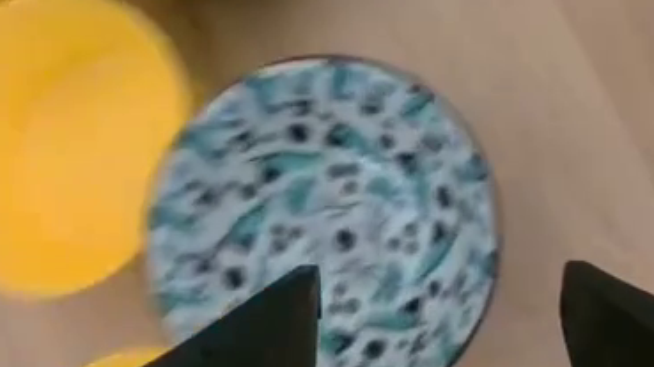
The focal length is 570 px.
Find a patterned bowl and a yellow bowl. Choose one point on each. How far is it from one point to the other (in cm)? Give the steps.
Patterned bowl: at (325, 172), depth ≈ 21.8 cm
Yellow bowl: at (55, 103), depth ≈ 23.9 cm
Offset across the image ≈ 12.1 cm
Depth offset = 23.9 - 21.8 = 2.1 cm
Distance = √(offset across the image² + depth offset²) = √(12.1² + 2.1²) = 12.3 cm
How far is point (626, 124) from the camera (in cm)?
22.0
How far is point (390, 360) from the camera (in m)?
0.196
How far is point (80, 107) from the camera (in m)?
0.238
